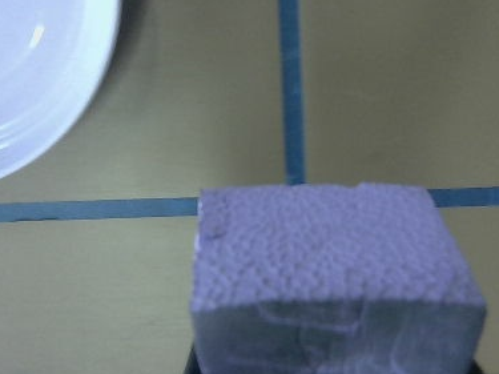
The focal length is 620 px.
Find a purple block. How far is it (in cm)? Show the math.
Pixel: (329, 305)
Edge pixels: (192, 314), (486, 314)
Apparent span = 486 - 192 = 294 px
True span: about 5.5 cm
Depth = focal length * true span / apparent span = 620 * 5.5 / 294 = 11.6 cm
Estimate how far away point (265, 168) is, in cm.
30.6
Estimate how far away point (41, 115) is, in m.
0.291
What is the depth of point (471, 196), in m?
0.308
